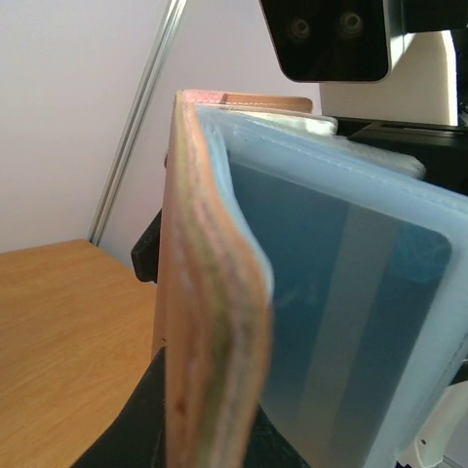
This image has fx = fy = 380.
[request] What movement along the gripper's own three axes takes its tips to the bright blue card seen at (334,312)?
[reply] 3.4cm right, 1.4cm up and 0.4cm forward
